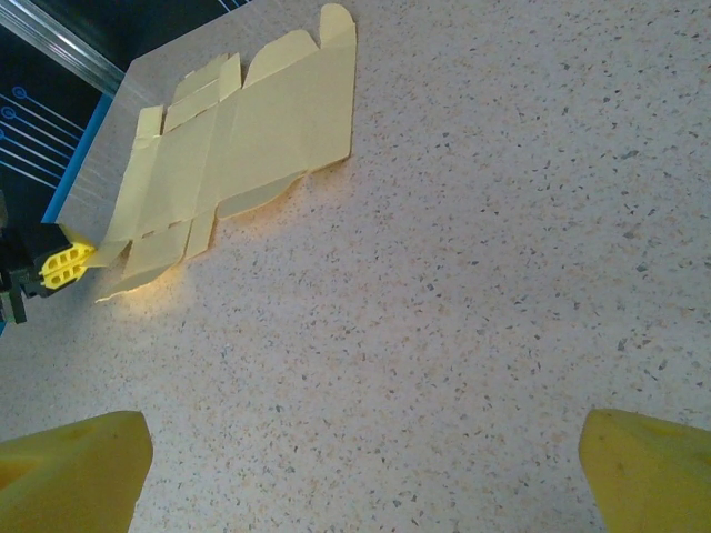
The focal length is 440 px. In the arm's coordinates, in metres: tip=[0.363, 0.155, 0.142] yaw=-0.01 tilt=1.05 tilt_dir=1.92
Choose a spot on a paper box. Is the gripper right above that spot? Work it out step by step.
Paper box: pixel (256, 139)
Where the gripper would land: (518, 465)
Offset right in the image ≈ -0.188 m
Offset up in the image ≈ 0.289 m
Image right, in the arm's axes = (cos(yaw), sin(yaw)) = (cos(-0.01), sin(-0.01)) = (1.000, -0.010)
Image up, in the arm's axes = (-sin(yaw), cos(yaw)) = (0.010, 1.000)
Move = offset right · image right + offset up · image up = -0.188 · (1.000, -0.010) + 0.289 · (0.010, 1.000) = (-0.185, 0.291) m
New position = tip + move = (0.363, 0.155) + (-0.185, 0.291) = (0.178, 0.446) m
Length of the move = √((-0.185)² + 0.291²) = 0.345 m
Lined up (within 0.02 m)? 0.345 ≥ 0.02, so no
